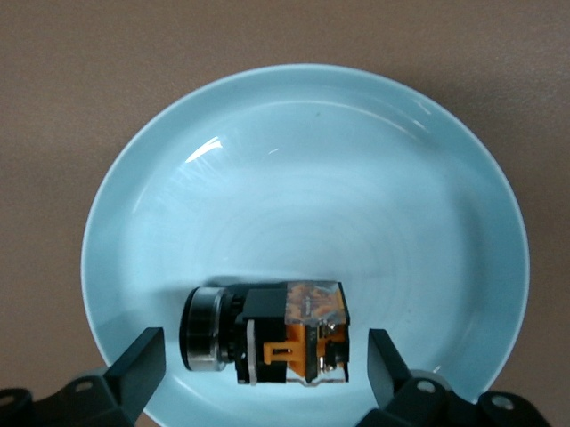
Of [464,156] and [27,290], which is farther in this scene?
[27,290]

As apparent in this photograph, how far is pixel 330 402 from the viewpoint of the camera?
174mm

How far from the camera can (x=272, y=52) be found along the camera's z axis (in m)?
0.139

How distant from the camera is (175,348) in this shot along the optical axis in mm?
167

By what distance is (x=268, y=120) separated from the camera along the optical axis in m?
0.138

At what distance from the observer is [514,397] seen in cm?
9.6

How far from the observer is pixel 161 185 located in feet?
0.477

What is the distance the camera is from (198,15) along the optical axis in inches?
5.36

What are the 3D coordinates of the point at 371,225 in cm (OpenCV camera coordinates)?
(3.7, 0.4, 15.1)

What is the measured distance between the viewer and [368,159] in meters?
0.143

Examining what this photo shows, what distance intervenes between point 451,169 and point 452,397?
0.272ft

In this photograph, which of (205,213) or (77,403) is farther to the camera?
(205,213)

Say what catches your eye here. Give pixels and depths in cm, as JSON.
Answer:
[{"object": "tiny black boxy orange switch", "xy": [267, 334], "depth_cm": 13.1}, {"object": "pale blue round plate", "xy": [303, 178], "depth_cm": 14.6}]

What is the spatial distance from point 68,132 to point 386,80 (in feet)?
0.439

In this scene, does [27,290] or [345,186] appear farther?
[27,290]

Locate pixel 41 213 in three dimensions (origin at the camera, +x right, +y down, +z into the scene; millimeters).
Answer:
(-114, -2, 158)

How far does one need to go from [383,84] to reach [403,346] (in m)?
0.119

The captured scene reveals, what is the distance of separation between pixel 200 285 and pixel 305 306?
5.3cm
